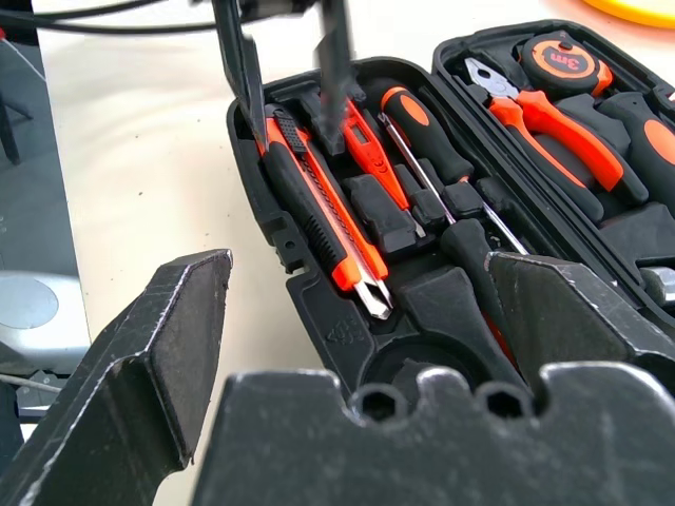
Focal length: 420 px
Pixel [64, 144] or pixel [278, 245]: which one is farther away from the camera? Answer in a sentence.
Of pixel [64, 144] and pixel [278, 245], the more distant from the viewpoint is pixel [64, 144].
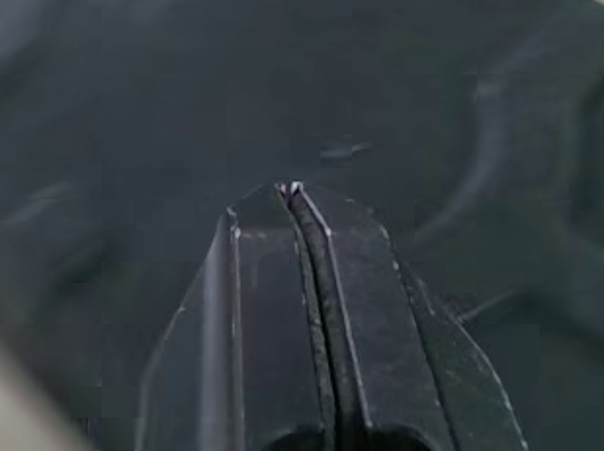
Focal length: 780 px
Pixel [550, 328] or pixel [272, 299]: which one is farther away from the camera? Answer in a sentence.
Of pixel [550, 328] and pixel [272, 299], the more distant from the viewpoint is pixel [550, 328].
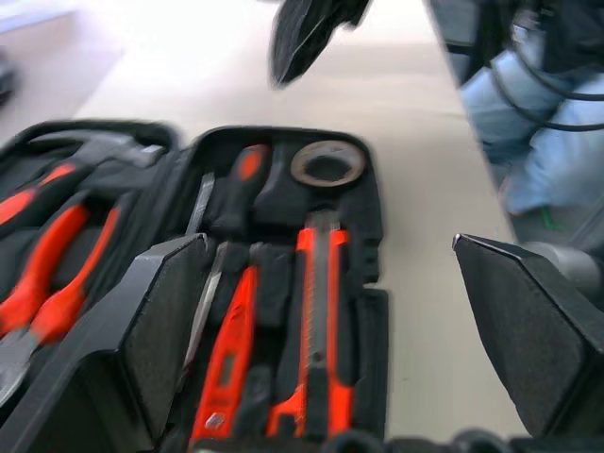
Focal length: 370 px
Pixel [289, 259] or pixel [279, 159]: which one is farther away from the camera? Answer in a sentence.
Of pixel [289, 259] and pixel [279, 159], the more distant from the viewpoint is pixel [279, 159].
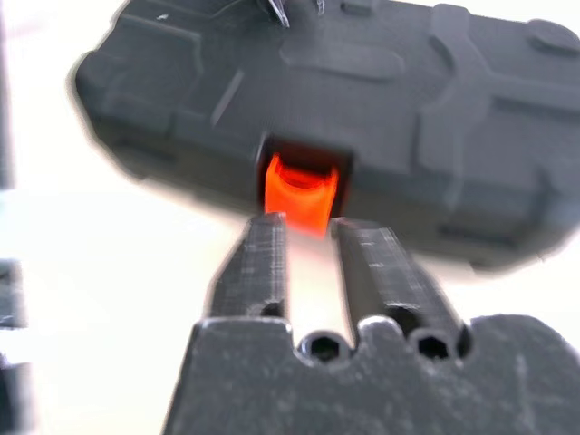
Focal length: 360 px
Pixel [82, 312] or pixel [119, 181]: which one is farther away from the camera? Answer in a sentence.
Of pixel [82, 312] and pixel [119, 181], the more distant from the viewpoint is pixel [119, 181].
